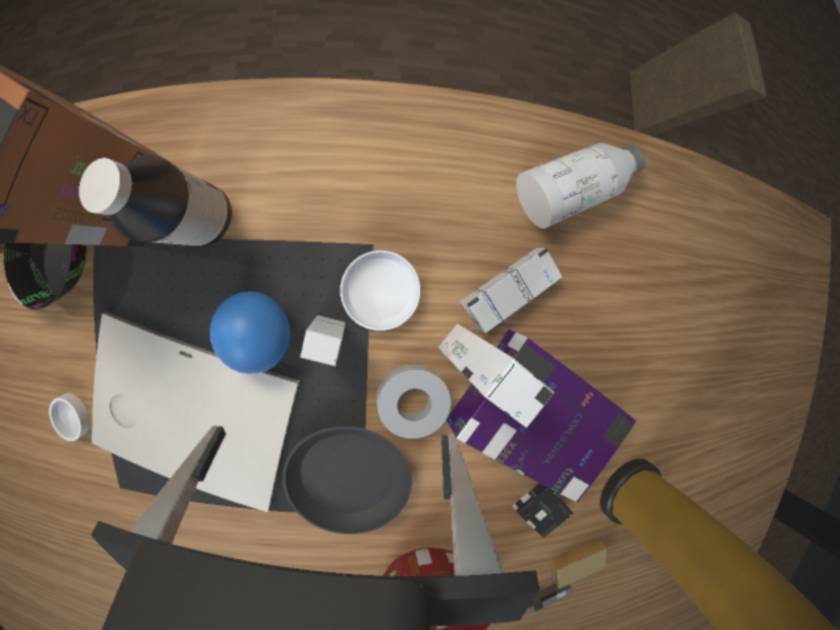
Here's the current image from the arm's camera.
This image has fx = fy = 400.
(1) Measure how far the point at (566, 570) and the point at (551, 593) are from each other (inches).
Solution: 2 in.
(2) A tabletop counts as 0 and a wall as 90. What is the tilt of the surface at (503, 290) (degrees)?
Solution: 1 degree.
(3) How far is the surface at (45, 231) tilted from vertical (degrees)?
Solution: 0 degrees.
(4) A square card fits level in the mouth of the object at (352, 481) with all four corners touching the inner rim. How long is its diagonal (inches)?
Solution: 5 in.
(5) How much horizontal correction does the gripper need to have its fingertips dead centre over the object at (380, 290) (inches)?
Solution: 2 in.
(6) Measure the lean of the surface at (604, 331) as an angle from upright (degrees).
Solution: 90 degrees.
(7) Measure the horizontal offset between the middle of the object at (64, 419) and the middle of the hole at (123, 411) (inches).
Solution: 3 in.
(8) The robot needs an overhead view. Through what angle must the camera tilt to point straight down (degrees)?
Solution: 12 degrees.
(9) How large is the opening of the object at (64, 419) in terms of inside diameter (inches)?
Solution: 2 in.
